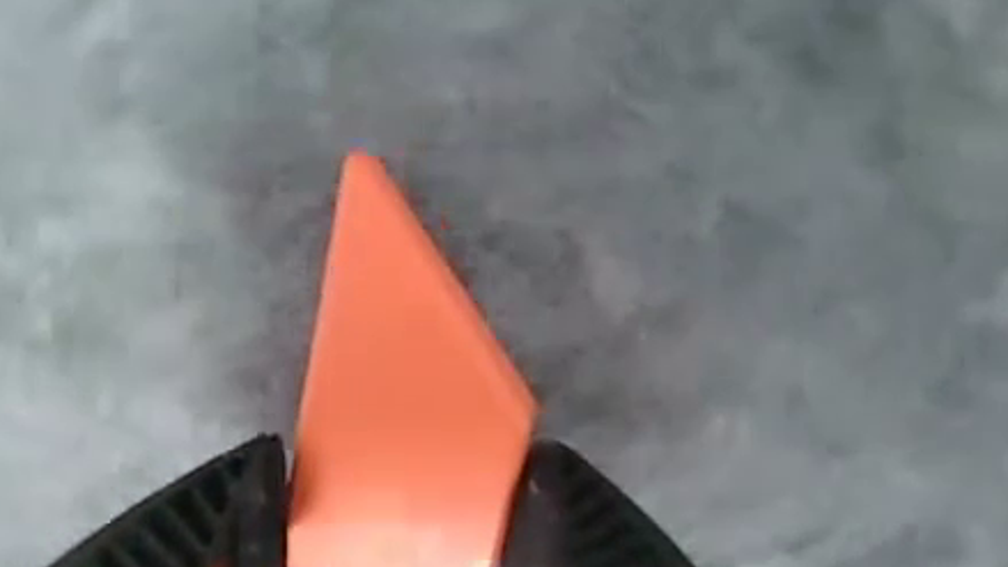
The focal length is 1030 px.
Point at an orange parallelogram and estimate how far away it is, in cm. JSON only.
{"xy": [414, 405], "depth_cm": 11.5}
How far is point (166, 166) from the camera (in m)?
0.12
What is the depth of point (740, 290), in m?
0.12
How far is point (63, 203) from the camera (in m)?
0.13
